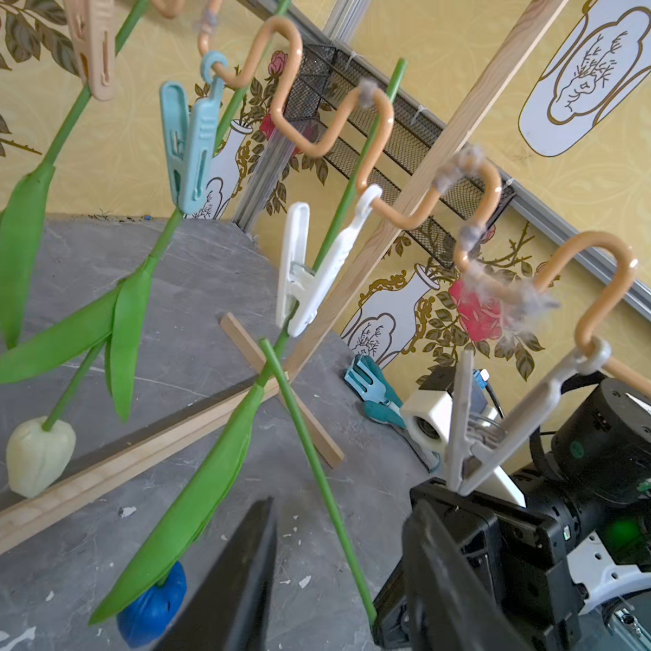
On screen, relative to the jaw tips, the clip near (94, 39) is higher.
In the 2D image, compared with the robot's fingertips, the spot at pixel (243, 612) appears lower.
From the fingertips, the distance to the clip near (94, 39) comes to 9.0 inches.
